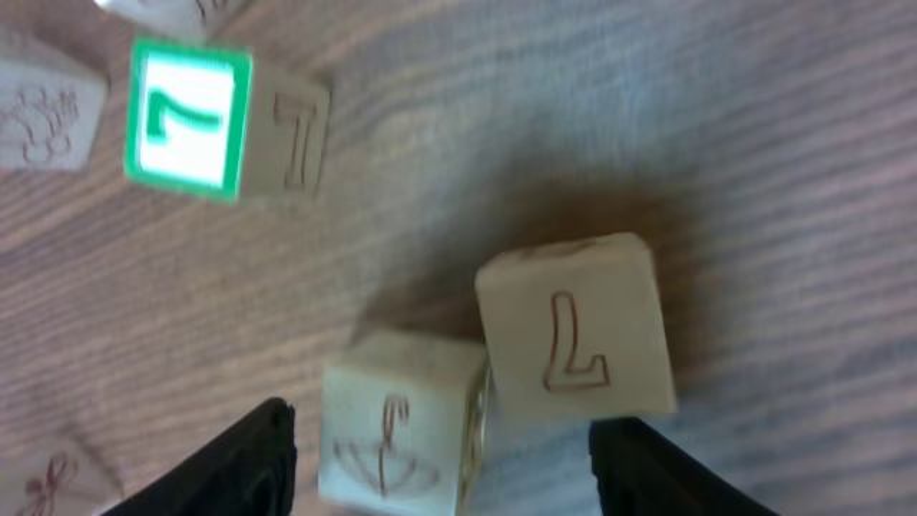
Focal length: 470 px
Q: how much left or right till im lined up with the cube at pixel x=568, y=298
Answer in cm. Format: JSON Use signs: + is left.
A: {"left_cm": -2.0}
